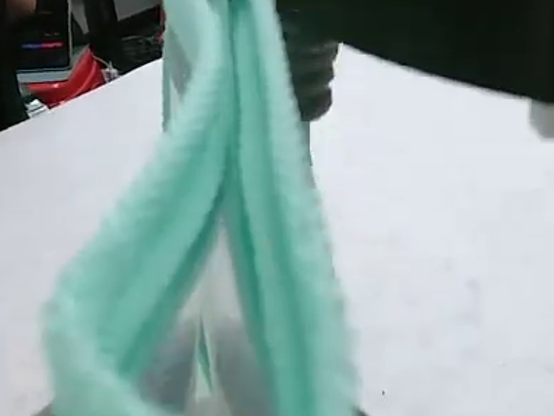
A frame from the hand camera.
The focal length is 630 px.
**How far does the camera sit from the spot at (505, 115)?**
0.501 m

**Has the spot at (420, 186) got more than 0.2 m of space between it and the camera? Write 1 for yes and 0 for no.**
1

**I'd like the distance from the camera to the spot at (39, 179).**
0.457 m

**Is the spot at (427, 306) or is the spot at (349, 119) the farther one from the camera?**
The spot at (349, 119)

**Estimate the camera's range to the spot at (546, 379).**
0.295 m

**Measure the spot at (546, 379) to the spot at (349, 119), straight line.**
0.275 m

**The spot at (39, 179) and the spot at (420, 186): distance?**
0.273 m

**What distance separates the spot at (64, 198) from the camera?**
0.436 m

